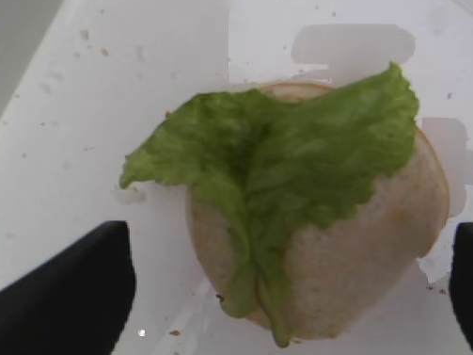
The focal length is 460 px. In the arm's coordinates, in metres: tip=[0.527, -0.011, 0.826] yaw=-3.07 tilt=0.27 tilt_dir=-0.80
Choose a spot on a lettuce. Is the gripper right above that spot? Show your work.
Lettuce: pixel (281, 166)
Spot straight below the gripper: (308, 217)
Gap right in the image ~ -0.006 m
Gap up in the image ~ 0.020 m
Image right, in the arm's axes = (cos(yaw), sin(yaw)) = (cos(-3.07), sin(-3.07)) = (-0.997, -0.072)
Image up, in the arm's axes = (-sin(yaw), cos(yaw)) = (0.072, -0.997)
Move = gap right * image right + gap up * image up = -0.006 * (-0.997, -0.072) + 0.020 * (0.072, -0.997) = (0.007, -0.020) m
New position = tip + move = (0.527, -0.011) + (0.007, -0.020) = (0.534, -0.031) m
Length of the move = sqrt(0.007**2 + (-0.020)**2) = 0.021 m
Lined up (within 0.02 m)? 0.021 >= 0.02, so no
